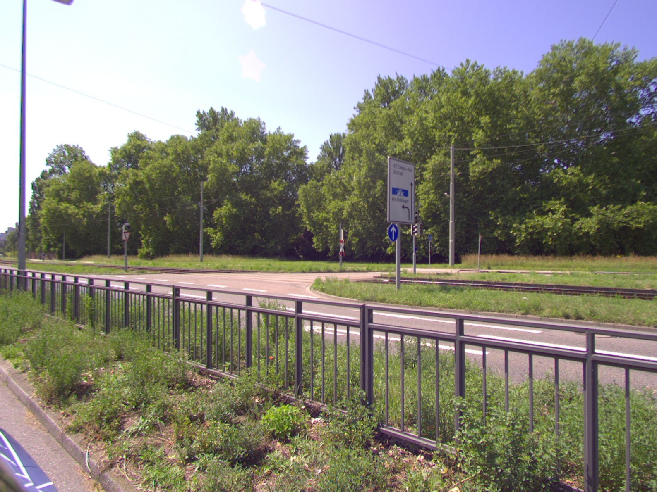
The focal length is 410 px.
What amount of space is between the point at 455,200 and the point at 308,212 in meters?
19.9

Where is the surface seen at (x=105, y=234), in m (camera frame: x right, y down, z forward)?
(-43.17, -2.25, 80.95)

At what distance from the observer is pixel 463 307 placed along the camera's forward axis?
11161mm

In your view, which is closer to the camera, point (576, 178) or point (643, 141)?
point (576, 178)

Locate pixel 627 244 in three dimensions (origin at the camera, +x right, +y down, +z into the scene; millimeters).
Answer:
(27197, -136, 36959)

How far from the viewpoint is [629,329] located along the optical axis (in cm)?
846

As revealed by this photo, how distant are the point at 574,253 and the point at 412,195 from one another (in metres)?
31.0

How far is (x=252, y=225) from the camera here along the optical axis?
71698mm

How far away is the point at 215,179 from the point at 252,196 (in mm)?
6273

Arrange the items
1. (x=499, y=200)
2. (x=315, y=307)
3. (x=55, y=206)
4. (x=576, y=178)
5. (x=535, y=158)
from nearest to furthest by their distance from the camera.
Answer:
(x=315, y=307)
(x=576, y=178)
(x=535, y=158)
(x=499, y=200)
(x=55, y=206)

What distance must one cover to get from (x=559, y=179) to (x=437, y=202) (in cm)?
1150

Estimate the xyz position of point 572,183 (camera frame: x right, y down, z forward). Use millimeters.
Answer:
(22829, -5686, 38032)

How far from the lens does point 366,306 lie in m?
12.7

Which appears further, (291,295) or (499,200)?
(499,200)

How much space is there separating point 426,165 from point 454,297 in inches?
1464

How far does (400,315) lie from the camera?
1075cm

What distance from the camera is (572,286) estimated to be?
677 inches

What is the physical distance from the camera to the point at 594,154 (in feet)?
128

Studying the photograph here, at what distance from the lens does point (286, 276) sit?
2714 cm

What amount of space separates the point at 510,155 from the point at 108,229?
63.9 meters

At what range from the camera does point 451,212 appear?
116ft

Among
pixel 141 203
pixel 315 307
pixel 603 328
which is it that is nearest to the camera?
pixel 603 328

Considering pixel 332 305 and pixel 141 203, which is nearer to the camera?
pixel 332 305
